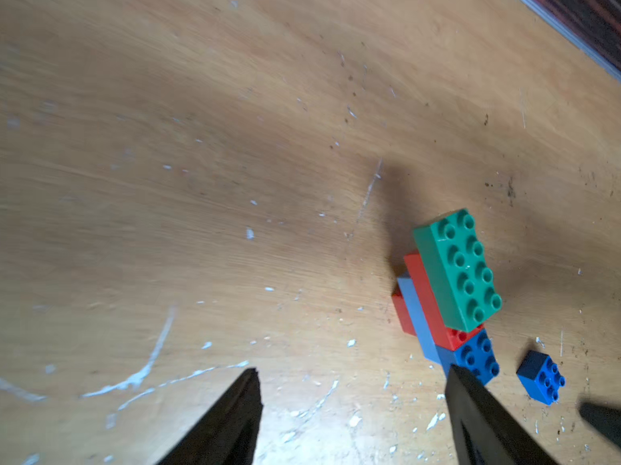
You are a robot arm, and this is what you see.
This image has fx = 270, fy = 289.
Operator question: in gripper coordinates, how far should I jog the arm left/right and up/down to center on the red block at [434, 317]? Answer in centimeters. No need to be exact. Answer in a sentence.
Go 6 cm to the right and 4 cm down.
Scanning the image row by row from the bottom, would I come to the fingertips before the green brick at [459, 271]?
Yes.
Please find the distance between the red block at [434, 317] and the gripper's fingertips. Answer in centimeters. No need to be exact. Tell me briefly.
Roughly 10 cm.
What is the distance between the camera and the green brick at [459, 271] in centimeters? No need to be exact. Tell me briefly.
Approximately 16 cm.
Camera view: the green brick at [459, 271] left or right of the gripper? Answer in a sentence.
That's right.
